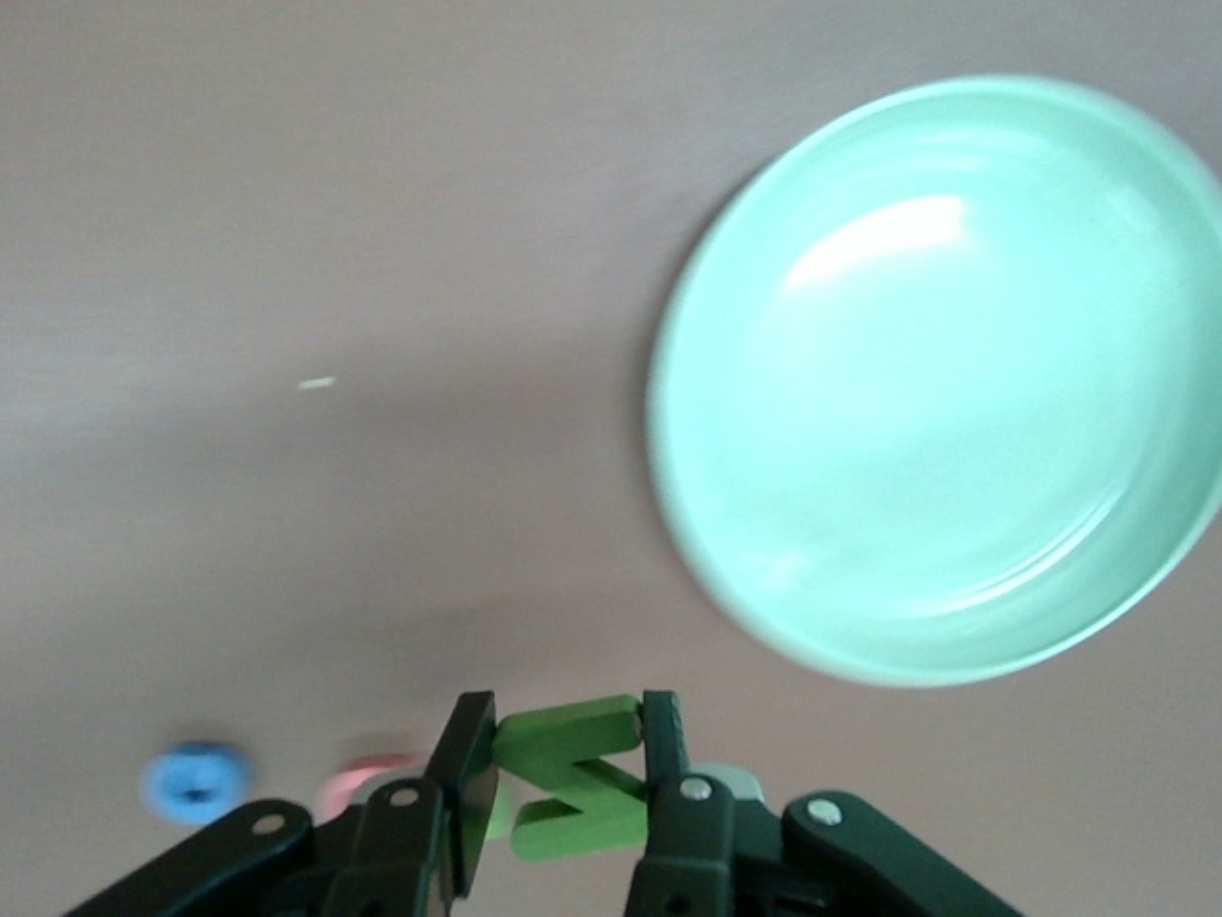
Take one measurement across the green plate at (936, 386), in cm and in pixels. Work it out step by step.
True span ~ 19.9 cm
Edge pixels: (934, 85), (934, 684)
Span in pixels = 684 - 85 = 599 px
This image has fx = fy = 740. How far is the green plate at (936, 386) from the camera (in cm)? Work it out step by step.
Distance = focal length * true span / span in pixels = 740 * 19.9 / 599 = 24.6 cm
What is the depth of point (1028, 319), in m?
0.257
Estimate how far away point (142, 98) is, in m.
0.236
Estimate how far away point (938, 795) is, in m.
0.301
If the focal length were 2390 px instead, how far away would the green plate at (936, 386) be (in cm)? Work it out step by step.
Distance = focal length * true span / span in pixels = 2390 * 19.9 / 599 = 79.4 cm
